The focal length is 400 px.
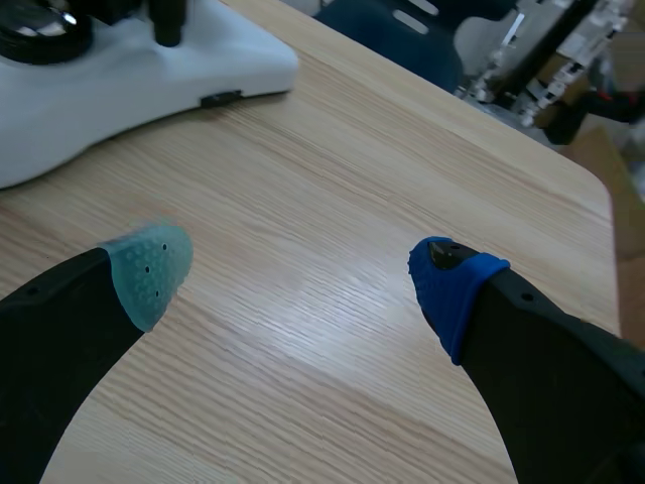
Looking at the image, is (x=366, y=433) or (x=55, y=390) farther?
(x=366, y=433)

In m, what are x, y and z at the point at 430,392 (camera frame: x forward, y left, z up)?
(0.299, -0.078, -0.117)

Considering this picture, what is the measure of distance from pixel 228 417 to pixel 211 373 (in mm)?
30

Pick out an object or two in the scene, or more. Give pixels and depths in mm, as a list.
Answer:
- black knob (166, 22): 262 mm

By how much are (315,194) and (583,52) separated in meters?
1.628

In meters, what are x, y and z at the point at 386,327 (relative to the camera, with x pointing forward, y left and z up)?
(0.315, -0.046, -0.070)

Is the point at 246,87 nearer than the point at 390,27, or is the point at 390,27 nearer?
the point at 246,87

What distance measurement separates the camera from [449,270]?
4.23 inches

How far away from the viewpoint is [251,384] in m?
0.263

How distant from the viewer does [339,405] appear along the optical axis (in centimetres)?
27.3

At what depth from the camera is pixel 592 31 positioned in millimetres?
1411

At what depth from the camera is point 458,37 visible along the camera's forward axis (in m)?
1.164

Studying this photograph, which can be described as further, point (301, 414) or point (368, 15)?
point (368, 15)

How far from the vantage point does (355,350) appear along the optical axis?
29.7cm

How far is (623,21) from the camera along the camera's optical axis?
1.348 metres

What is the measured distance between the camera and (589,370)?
0.222ft

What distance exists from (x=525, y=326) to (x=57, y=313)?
9.8cm
